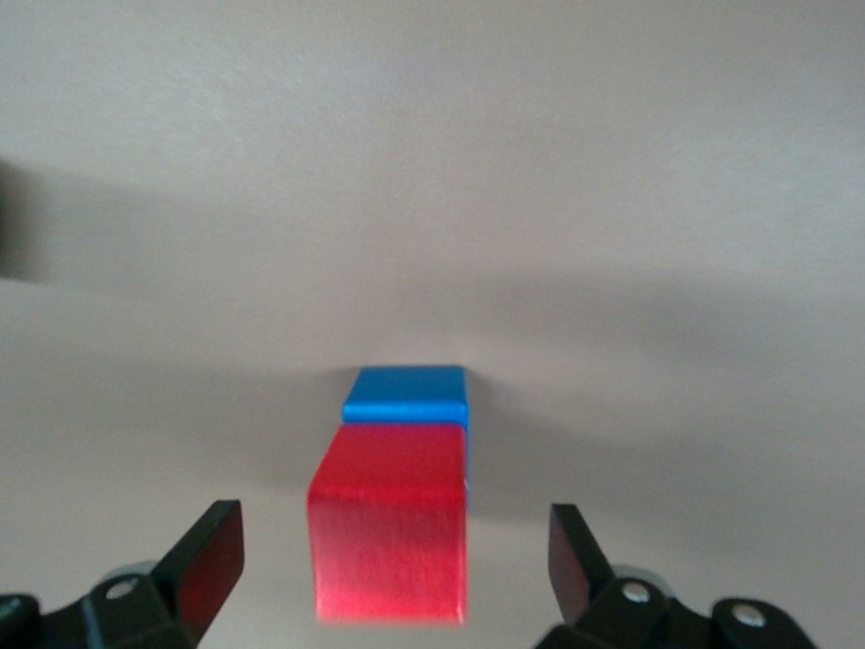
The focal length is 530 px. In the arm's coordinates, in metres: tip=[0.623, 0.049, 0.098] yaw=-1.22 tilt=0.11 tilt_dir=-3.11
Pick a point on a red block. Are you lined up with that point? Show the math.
Red block: pixel (385, 499)
Where the gripper would land: (401, 517)
Gap right in the image ≈ -0.003 m
Gap up in the image ≈ 0.011 m
Image right, in the arm's axes = (cos(yaw), sin(yaw)) = (cos(-1.22), sin(-1.22)) = (0.344, -0.939)
Image up, in the arm's axes = (-sin(yaw), cos(yaw)) = (0.939, 0.344)
Move = gap right × image right + gap up × image up = -0.003 × (0.344, -0.939) + 0.011 × (0.939, 0.344) = (0.009, 0.007) m
New position = tip + move = (0.623, 0.049) + (0.009, 0.007) = (0.632, 0.056) m
Distance to move = √(0.009² + 0.007²) = 0.011 m
Lined up (within 0.02 m)? 0.011 < 0.02, so yes
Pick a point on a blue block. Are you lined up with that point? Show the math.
Blue block: pixel (403, 392)
Where the gripper would land: (401, 517)
Gap right in the image ≈ -0.004 m
Gap up in the image ≈ 0.019 m
Image right, in the arm's axes = (cos(yaw), sin(yaw)) = (cos(-1.22), sin(-1.22)) = (0.344, -0.939)
Image up, in the arm's axes = (-sin(yaw), cos(yaw)) = (0.939, 0.344)
Move = gap right × image right + gap up × image up = -0.004 × (0.344, -0.939) + 0.019 × (0.939, 0.344) = (0.016, 0.010) m
New position = tip + move = (0.623, 0.049) + (0.016, 0.010) = (0.639, 0.059) m
Distance to move = √(0.016² + 0.010²) = 0.019 m
Lined up (within 0.02 m)? 0.019 < 0.02, so yes
